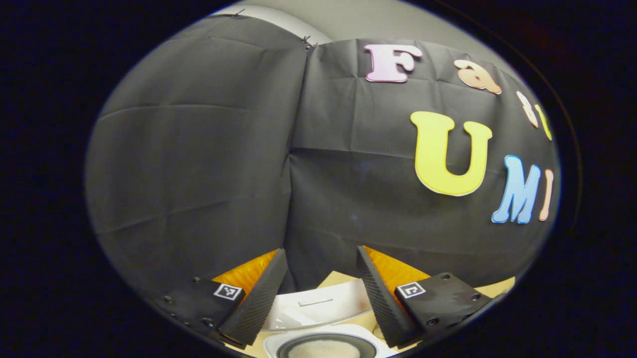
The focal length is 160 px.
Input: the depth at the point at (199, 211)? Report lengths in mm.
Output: 442mm.
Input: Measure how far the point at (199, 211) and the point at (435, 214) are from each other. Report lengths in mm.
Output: 873mm.
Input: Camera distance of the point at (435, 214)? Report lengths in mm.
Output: 475mm.
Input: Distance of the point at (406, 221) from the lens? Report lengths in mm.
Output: 531mm.
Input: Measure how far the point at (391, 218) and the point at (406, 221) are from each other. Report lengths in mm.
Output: 65mm.
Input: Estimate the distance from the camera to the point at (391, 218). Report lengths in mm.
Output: 561mm.
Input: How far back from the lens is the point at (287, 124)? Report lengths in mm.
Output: 665mm.
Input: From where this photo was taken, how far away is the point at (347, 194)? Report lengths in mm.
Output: 635mm.
